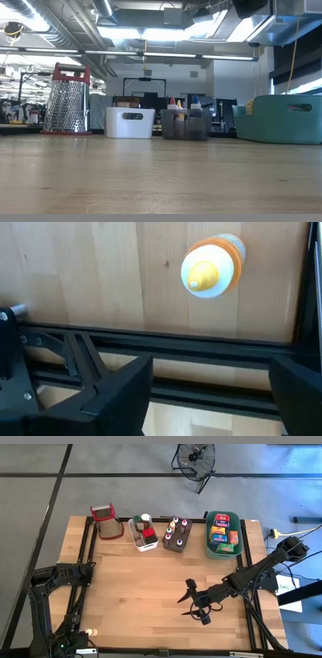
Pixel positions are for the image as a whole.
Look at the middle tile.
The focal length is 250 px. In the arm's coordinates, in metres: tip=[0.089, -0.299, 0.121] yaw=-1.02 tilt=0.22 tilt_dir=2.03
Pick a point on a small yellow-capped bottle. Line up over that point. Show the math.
Small yellow-capped bottle: pixel (210, 265)
Going straight down, the gripper lands at: (229, 296)
Offset right in the picture ≈ -0.006 m
Offset up in the picture ≈ 0.039 m
Picture right, in the arm's axes = (cos(yaw), sin(yaw)) = (cos(-1.02), sin(-1.02)) = (0.523, -0.852)
Picture up, in the arm's axes = (-sin(yaw), cos(yaw)) = (0.852, 0.523)
Move = offset right · picture right + offset up · picture up = -0.006 · (0.523, -0.852) + 0.039 · (0.852, 0.523) = (0.030, 0.026) m
Target = tip + move = (0.089, -0.299) + (0.030, 0.026) = (0.119, -0.273) m
Distance to move = √(0.030² + 0.026²) = 0.040 m
Lined up already (within 0.02 m)? 0.040 ≥ 0.02, so no
